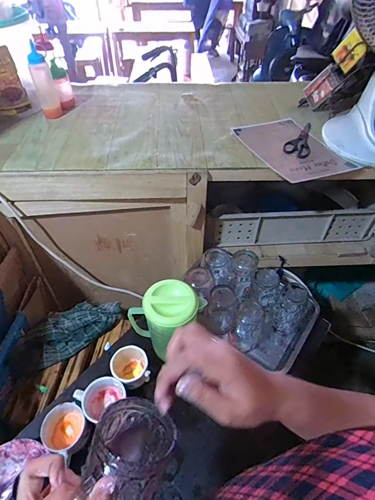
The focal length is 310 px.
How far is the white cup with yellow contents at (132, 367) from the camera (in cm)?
67.7
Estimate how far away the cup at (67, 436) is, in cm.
60.3
